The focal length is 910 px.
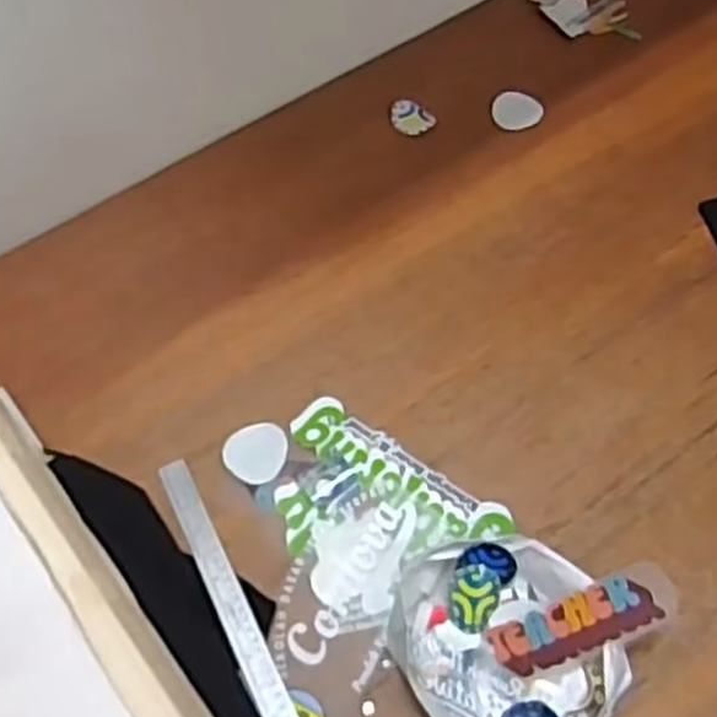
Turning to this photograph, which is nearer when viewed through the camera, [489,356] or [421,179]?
[489,356]

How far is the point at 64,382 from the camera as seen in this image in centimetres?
94.9

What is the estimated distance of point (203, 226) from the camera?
1055mm

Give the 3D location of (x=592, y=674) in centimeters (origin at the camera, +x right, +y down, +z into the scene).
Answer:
(19.2, 25.7, 74.3)

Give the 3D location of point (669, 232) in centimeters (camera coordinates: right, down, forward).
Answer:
(35.4, -14.3, 99.5)

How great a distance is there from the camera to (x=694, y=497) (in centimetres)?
85.0

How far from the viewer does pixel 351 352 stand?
94.7cm

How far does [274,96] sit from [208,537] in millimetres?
573

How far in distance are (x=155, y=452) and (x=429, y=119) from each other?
1.677 feet

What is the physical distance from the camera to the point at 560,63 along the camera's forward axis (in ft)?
3.737

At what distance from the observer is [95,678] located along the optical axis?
24.62 inches

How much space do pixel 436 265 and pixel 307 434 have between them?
0.240 meters

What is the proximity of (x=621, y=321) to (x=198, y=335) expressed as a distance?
44.9 cm

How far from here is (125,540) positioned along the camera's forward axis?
72.6 cm

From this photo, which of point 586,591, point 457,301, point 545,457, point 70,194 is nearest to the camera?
point 586,591

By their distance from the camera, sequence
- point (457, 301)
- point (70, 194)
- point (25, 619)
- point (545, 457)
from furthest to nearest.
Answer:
point (70, 194), point (457, 301), point (545, 457), point (25, 619)

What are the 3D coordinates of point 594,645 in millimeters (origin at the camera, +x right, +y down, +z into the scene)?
(195, 234, 744)

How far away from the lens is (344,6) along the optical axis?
1115 millimetres

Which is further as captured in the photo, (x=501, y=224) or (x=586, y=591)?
(x=501, y=224)

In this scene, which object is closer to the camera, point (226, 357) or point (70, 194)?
point (226, 357)

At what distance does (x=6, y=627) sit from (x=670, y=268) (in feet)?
2.369

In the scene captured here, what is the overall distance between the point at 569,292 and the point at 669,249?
5.20 inches

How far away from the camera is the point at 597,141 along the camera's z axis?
1.073 meters
